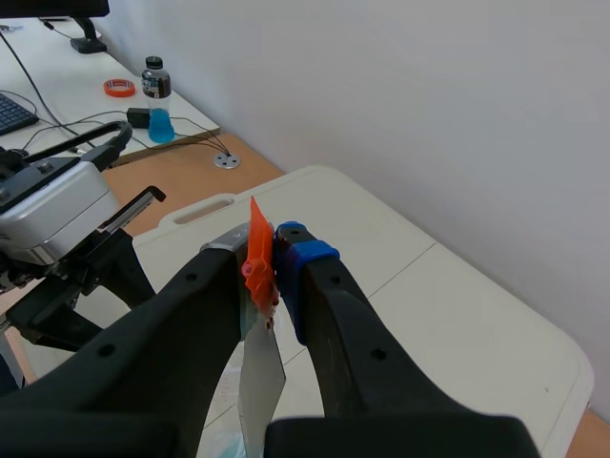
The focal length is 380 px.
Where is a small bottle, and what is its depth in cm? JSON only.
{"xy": [155, 78], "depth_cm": 91.2}
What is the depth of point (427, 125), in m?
0.683
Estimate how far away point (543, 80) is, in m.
0.528
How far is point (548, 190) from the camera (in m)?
0.583
